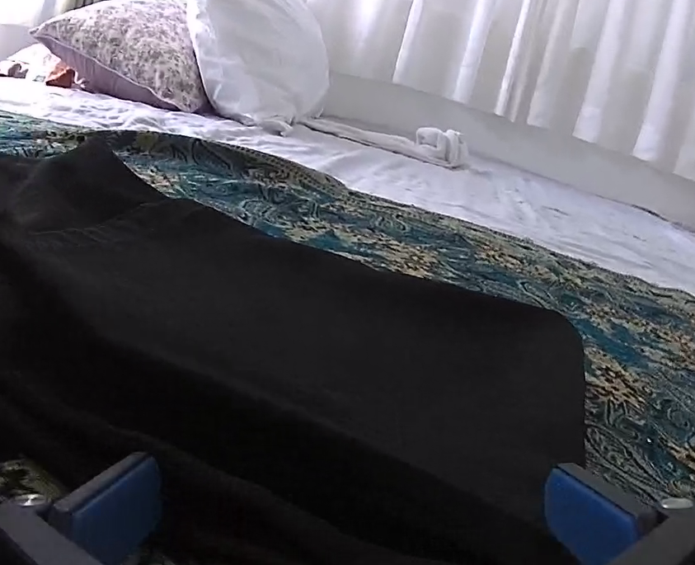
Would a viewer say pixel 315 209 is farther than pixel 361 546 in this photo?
Yes

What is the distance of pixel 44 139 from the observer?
1.936ft

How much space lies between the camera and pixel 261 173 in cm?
62.1

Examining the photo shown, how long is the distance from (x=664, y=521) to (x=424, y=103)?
1749 mm

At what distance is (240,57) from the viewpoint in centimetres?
113.1

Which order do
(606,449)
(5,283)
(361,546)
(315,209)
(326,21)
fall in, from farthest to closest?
(326,21) → (315,209) → (606,449) → (5,283) → (361,546)

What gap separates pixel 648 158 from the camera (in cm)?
165.3

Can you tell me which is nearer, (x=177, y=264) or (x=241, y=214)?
(x=177, y=264)

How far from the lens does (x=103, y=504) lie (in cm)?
9.9

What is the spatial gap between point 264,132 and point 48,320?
0.972m

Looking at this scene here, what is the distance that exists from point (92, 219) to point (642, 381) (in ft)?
1.124

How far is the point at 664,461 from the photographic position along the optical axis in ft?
0.815

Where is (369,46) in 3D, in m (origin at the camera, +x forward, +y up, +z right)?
(1.714, 0.691, 0.062)

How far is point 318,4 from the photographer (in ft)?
5.630

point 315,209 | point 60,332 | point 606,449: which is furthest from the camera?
point 315,209

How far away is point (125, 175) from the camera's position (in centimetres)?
39.8

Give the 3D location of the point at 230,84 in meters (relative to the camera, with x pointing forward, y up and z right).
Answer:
(1.142, 0.386, -0.227)

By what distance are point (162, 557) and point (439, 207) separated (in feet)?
2.246

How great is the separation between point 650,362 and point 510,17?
4.932 ft

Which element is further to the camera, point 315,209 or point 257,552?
point 315,209

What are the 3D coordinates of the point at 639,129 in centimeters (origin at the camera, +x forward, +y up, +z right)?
(164.0, 46.4, 85.6)

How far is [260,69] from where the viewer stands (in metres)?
1.159

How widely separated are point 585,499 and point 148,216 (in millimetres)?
292
